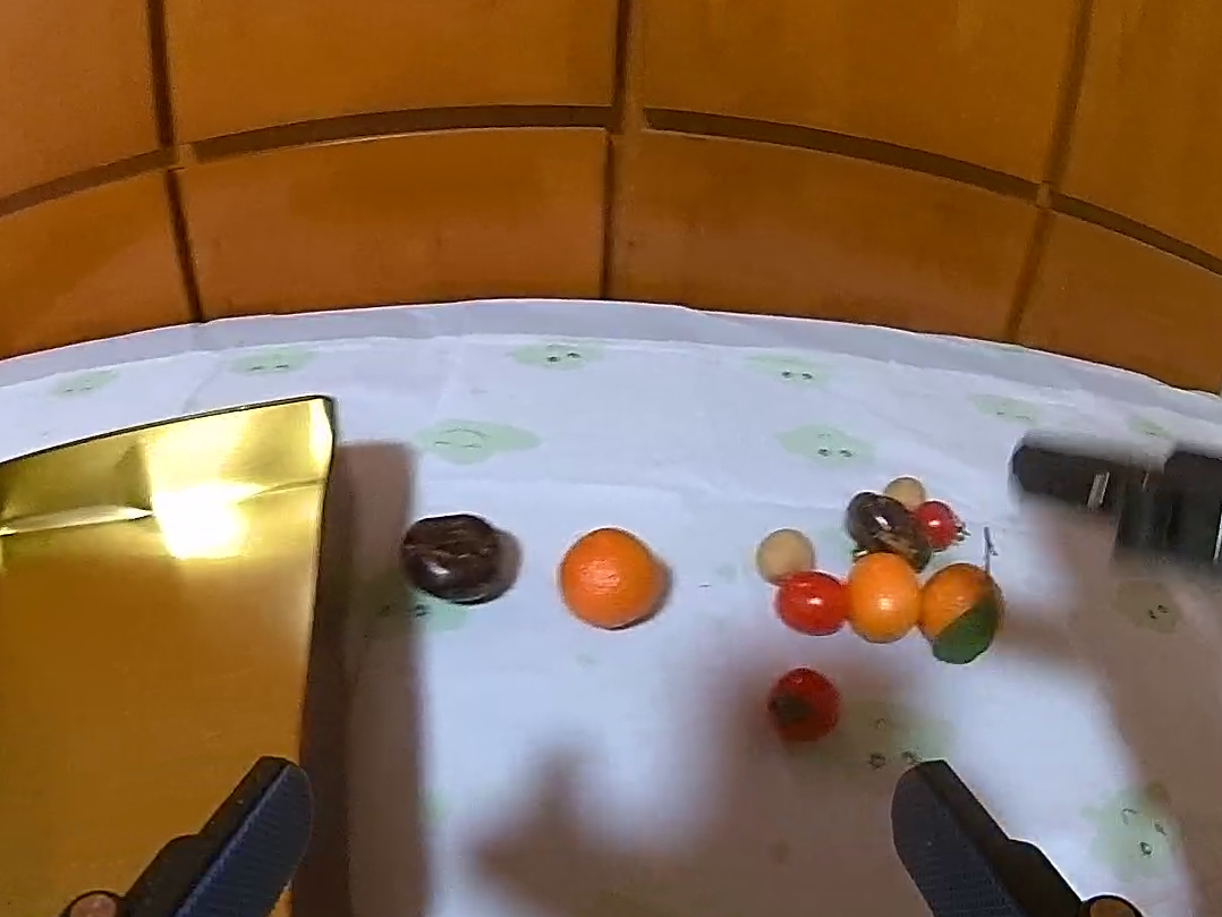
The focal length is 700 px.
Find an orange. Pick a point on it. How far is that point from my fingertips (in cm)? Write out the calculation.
Where the fingertips would meet: at (599, 737), depth ≈ 13.1 cm
Orange: at (609, 577), depth ≈ 26.2 cm
Forward = object depth − fingertip depth = 26.2 − 13.1 = 13.1 cm
Right of the fingertips ≈ 0.3 cm
Down from the fingertips ≈ -2.7 cm
Total distance = √(forward² + right² + down²) = √(13.1² + 0.3² + (-2.7)²) = 13.4 cm
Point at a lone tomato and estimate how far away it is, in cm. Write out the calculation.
Pixel: (803, 704)
Edge pixels: (804, 668), (804, 743)
Apparent size = 743 − 668 = 75 px
Physical size ≈ 2.7 cm
Distance = focal length × physical size / apparent size = 700 × 2.7 / 75 = 25.2 cm
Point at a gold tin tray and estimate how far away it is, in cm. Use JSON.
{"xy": [41, 674], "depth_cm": 23.4}
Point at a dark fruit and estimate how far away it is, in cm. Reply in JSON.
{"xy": [458, 560], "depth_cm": 27.0}
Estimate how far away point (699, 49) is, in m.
0.41
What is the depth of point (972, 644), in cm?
26.6
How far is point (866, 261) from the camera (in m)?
0.53
